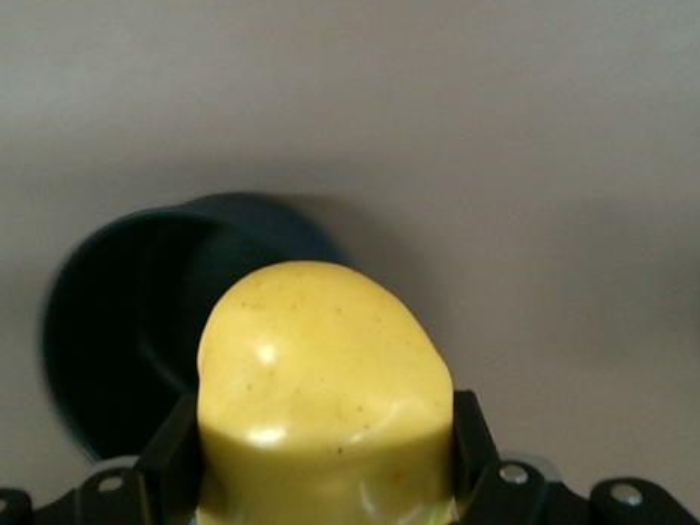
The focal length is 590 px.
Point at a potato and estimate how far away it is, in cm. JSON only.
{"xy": [321, 404], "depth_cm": 13.1}
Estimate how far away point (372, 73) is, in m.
0.341
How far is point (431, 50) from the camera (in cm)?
33.4
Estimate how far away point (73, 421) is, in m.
0.302
